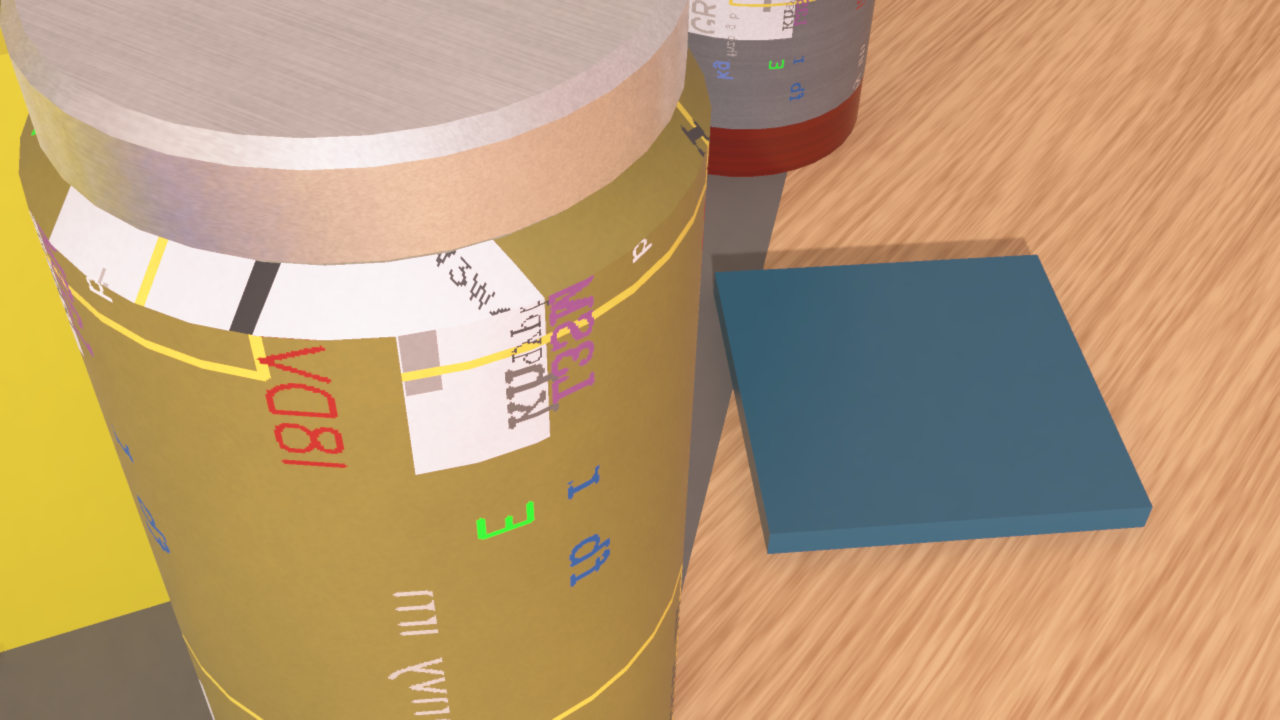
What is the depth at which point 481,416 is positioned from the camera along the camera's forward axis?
5.89 inches

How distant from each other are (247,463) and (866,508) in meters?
0.157

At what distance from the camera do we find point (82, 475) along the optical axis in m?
0.243

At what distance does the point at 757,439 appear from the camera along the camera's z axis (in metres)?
0.296

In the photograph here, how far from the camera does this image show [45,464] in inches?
9.37

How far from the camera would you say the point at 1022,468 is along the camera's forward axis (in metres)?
0.291

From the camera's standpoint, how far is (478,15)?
0.142 m

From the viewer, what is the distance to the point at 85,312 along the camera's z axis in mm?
151

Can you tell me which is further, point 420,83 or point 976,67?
point 976,67

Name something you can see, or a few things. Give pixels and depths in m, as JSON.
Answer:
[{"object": "tile", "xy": [919, 406], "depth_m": 0.303}]

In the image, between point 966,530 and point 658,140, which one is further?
point 966,530

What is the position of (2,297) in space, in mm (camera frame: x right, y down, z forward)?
(-95, -9, 213)

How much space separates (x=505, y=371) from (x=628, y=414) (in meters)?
0.023

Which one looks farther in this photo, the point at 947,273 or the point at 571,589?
the point at 947,273

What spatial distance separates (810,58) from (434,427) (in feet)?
0.733

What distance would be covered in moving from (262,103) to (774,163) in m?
0.247

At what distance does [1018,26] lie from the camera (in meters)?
0.423

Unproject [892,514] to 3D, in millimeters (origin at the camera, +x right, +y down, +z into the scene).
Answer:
(50, 30, 282)
